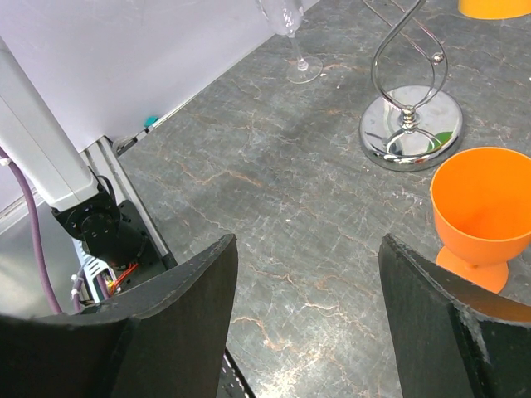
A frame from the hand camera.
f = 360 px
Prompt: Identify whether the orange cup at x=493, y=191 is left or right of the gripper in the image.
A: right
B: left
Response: A

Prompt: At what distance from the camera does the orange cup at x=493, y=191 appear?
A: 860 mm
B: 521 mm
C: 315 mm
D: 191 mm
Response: C

